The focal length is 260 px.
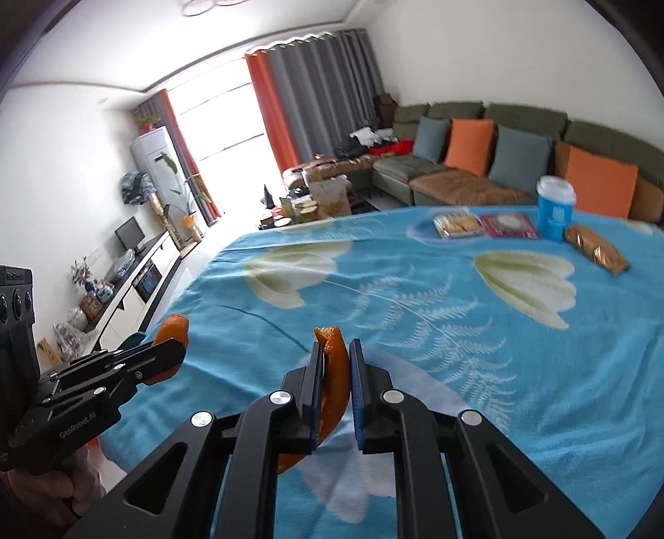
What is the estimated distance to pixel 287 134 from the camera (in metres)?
3.20

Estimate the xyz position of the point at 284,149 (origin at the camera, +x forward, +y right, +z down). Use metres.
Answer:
(3.355, -0.739, -2.062)

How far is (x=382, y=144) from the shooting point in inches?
100.15

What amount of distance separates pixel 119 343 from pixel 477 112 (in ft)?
10.85

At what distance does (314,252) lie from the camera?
0.36 metres

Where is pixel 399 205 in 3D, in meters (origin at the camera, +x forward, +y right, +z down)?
(1.962, 0.536, -0.669)

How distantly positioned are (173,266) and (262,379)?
3062mm

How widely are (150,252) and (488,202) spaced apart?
9.708 ft

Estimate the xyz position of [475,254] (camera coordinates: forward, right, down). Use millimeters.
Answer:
(265, 166, -39)

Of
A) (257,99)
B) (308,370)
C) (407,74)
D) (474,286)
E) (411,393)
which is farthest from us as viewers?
(257,99)

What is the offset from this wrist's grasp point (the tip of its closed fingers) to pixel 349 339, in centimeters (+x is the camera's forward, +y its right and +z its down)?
(9.4, 1.3, 0.9)

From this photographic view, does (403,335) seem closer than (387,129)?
Yes

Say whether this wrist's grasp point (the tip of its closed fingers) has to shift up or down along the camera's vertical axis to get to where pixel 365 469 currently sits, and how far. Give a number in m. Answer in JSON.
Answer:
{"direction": "down", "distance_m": 0.079}

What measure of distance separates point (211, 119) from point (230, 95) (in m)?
0.48

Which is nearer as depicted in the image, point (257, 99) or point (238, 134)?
point (257, 99)

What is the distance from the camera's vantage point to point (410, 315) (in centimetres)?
22.7

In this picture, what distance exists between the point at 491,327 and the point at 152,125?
4.24 m

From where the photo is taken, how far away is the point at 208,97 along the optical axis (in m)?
2.71

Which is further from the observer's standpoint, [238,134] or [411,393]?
[238,134]

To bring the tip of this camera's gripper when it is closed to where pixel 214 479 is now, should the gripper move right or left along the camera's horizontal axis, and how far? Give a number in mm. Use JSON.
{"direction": "left", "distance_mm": 36}

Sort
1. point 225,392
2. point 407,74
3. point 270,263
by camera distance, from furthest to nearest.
1. point 407,74
2. point 270,263
3. point 225,392

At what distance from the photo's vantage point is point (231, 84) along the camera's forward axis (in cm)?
270.7

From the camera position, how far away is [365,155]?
2.43m

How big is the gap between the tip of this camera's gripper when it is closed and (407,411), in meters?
0.06

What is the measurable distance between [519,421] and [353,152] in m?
2.88

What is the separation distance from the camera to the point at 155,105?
2335 millimetres

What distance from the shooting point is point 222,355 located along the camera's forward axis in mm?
241
